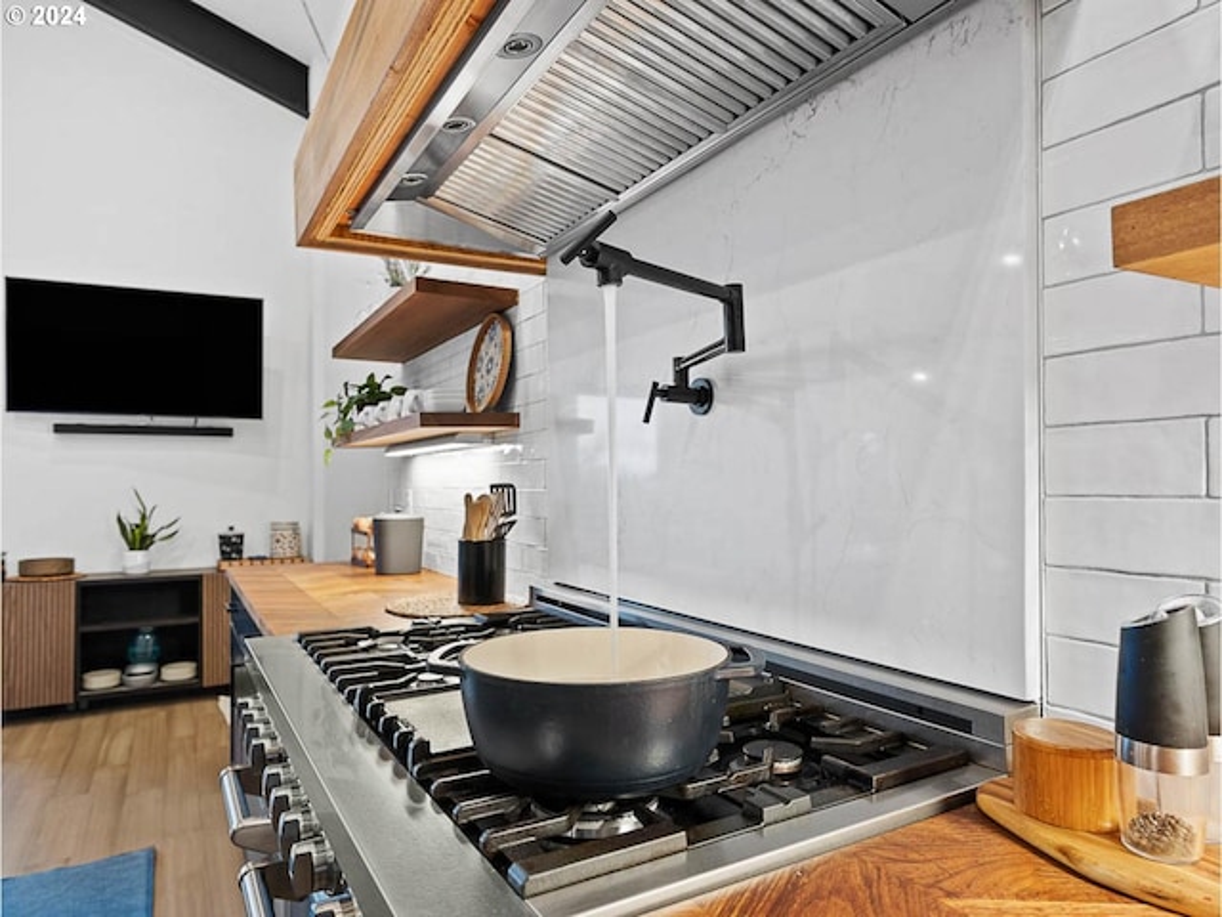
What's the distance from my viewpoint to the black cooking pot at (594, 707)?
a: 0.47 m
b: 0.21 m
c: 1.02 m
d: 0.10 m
c
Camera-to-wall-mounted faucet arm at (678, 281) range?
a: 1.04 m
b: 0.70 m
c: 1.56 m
c
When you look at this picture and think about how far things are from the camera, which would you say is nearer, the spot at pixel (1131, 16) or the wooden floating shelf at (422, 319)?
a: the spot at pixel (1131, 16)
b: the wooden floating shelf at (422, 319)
a
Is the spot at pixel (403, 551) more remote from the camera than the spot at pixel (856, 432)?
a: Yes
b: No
a
